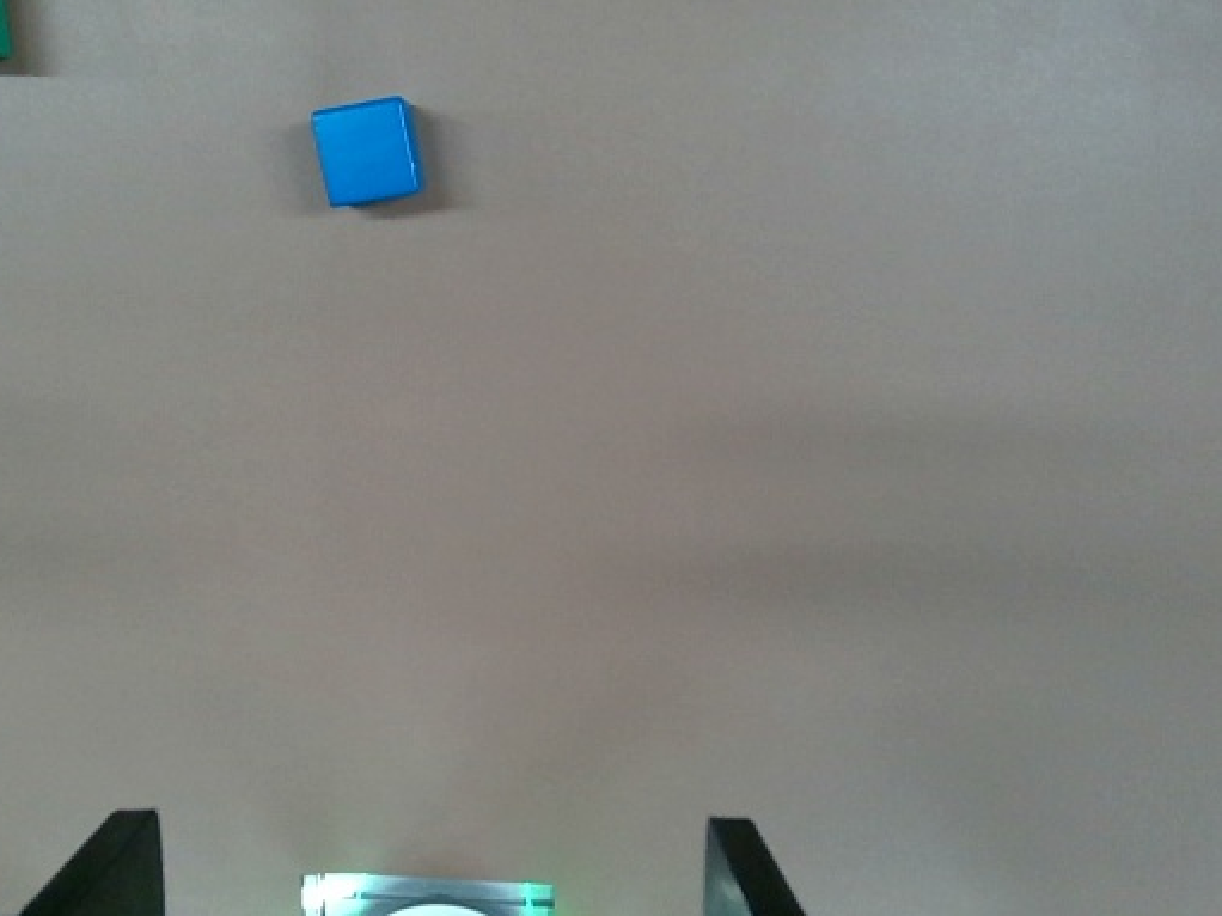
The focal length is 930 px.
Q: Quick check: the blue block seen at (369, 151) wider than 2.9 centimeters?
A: yes
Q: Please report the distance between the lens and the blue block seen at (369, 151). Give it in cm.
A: about 49.3 centimeters
